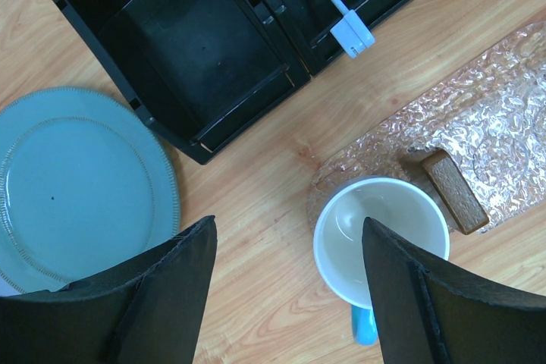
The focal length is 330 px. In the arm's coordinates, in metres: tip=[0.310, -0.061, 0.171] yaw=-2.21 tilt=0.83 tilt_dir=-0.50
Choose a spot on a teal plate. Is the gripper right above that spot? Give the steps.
Teal plate: at (63, 189)
Going straight down, the gripper lands at: (314, 192)
Gap right in the image: about -0.254 m
Gap up in the image: about -0.003 m
Image right, in the arm's axes = (cos(yaw), sin(yaw)) = (cos(-2.21), sin(-2.21)) = (-0.597, -0.803)
Image up, in the arm's axes = (-sin(yaw), cos(yaw)) = (0.803, -0.597)
Move = gap right * image right + gap up * image up = -0.254 * (-0.597, -0.803) + (-0.003) * (0.803, -0.597) = (0.149, 0.206) m
Target = tip + move = (0.310, -0.061) + (0.149, 0.206) = (0.459, 0.145) m
Length of the move = sqrt(0.149^2 + 0.206^2) = 0.254 m
Lined up (within 0.02 m)? 0.254 >= 0.02, so no
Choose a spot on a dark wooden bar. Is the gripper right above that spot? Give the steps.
Dark wooden bar: at (457, 191)
Going straight down, the gripper lands at: (314, 192)
Gap right in the image: about 0.099 m
Gap up in the image: about 0.010 m
Image right, in the arm's axes = (cos(yaw), sin(yaw)) = (cos(-2.21), sin(-2.21)) = (-0.597, -0.803)
Image up, in the arm's axes = (-sin(yaw), cos(yaw)) = (0.803, -0.597)
Move = gap right * image right + gap up * image up = 0.099 * (-0.597, -0.803) + 0.010 * (0.803, -0.597) = (-0.051, -0.085) m
Target = tip + move = (0.310, -0.061) + (-0.051, -0.085) = (0.259, -0.146) m
Length of the move = sqrt((-0.051)^2 + (-0.085)^2) = 0.099 m
Lined up (within 0.02 m)? 0.099 >= 0.02, so no
